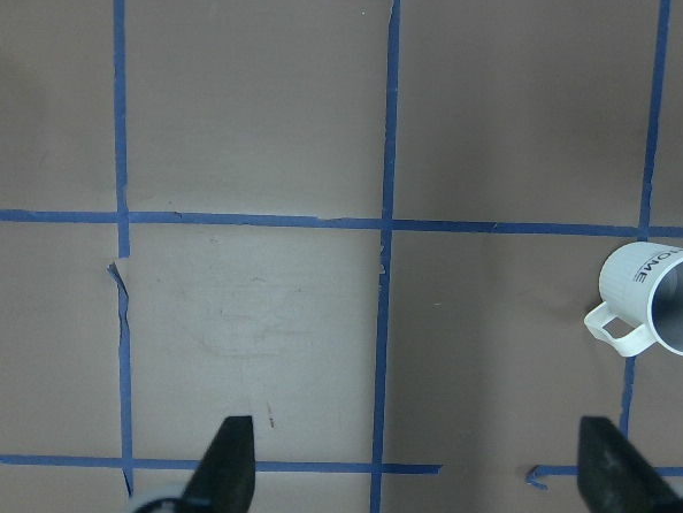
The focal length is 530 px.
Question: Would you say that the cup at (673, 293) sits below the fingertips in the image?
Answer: no

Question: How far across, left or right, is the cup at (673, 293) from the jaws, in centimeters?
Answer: 26.8 to the right

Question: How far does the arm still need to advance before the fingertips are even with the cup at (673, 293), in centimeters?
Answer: 34.0

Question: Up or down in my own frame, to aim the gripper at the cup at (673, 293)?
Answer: down

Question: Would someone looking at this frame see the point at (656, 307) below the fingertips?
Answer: no

